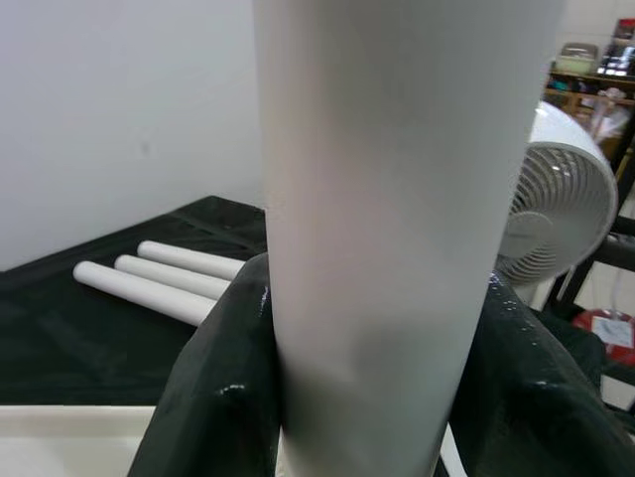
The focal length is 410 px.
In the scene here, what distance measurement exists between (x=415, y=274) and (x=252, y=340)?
0.027m

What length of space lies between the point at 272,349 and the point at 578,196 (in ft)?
1.826

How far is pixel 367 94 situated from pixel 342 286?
0.024 m

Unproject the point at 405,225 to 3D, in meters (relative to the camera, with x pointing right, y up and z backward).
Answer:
(0.011, 0.002, -0.050)

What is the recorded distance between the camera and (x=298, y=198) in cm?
5.2

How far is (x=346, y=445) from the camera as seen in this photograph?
0.064 m

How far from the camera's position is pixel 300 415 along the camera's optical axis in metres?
0.066

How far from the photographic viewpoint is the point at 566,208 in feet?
1.687

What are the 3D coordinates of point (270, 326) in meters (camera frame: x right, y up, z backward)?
(-0.008, -0.014, -0.065)

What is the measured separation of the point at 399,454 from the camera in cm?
6.5

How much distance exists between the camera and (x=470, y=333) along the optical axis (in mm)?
61

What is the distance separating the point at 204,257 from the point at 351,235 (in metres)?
0.512

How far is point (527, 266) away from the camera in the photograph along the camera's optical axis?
55.9cm

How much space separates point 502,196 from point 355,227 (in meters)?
0.020

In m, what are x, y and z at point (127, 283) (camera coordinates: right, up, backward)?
(-0.230, -0.054, -0.479)

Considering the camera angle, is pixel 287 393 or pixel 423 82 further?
pixel 287 393

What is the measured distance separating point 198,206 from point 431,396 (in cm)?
74.5

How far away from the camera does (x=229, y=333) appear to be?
0.062 meters

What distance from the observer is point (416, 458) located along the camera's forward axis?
6.8cm
